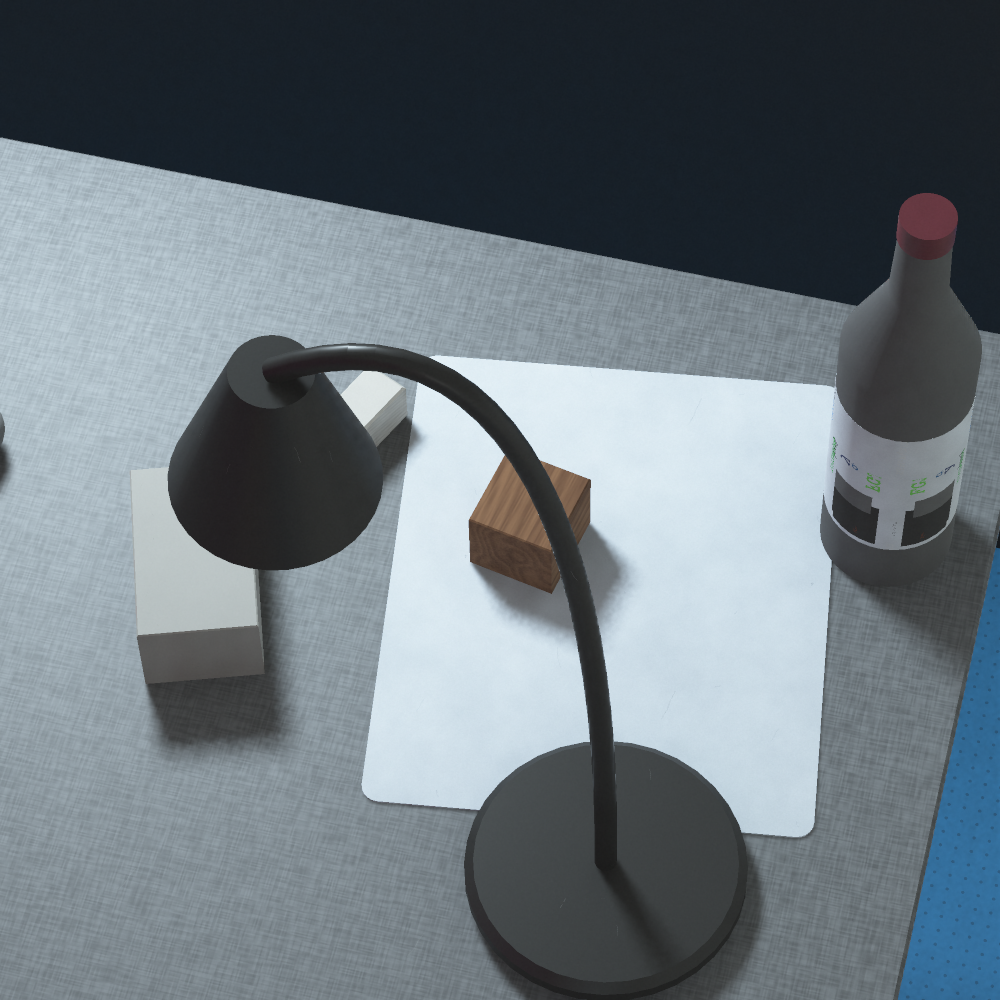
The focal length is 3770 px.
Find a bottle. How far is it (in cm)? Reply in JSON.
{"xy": [902, 410], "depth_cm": 200.1}
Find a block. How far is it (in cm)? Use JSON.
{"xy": [519, 528], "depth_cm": 212.1}
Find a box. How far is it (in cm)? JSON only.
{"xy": [188, 596], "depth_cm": 209.4}
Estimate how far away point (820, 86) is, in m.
2.498
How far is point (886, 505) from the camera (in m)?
2.080
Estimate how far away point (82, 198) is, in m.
2.311
